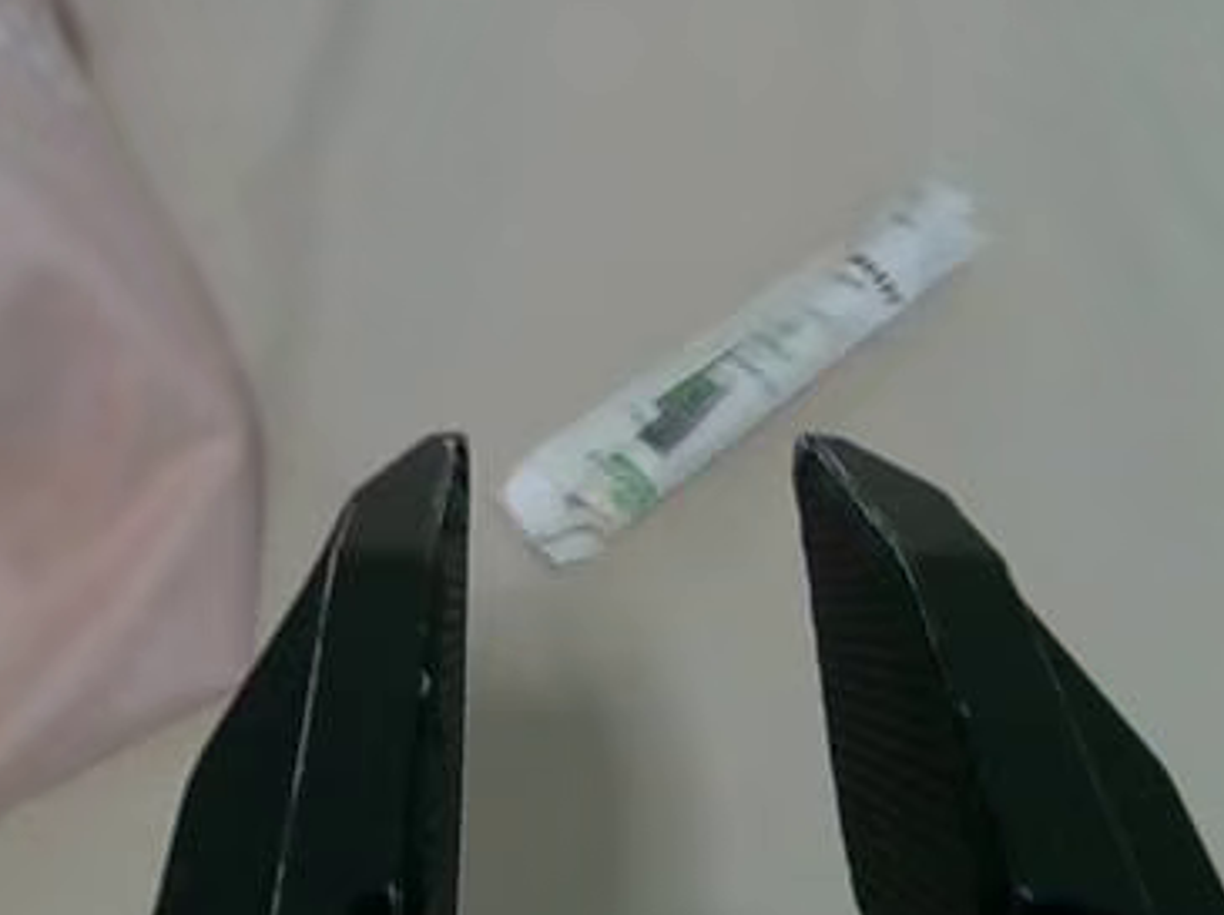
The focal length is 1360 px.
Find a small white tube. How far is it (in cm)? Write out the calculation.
Pixel: (739, 380)
Edges: (524, 534), (962, 191)
Size in pixels = sqrt((962 - 524)^2 + (534 - 191)^2) = 556 px
True size: about 14.9 cm
Distance = focal length * true size / size in pixels = 1360 * 14.9 / 556 = 36.4 cm
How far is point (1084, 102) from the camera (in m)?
0.40
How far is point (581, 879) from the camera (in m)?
0.30
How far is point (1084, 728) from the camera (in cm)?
7.7
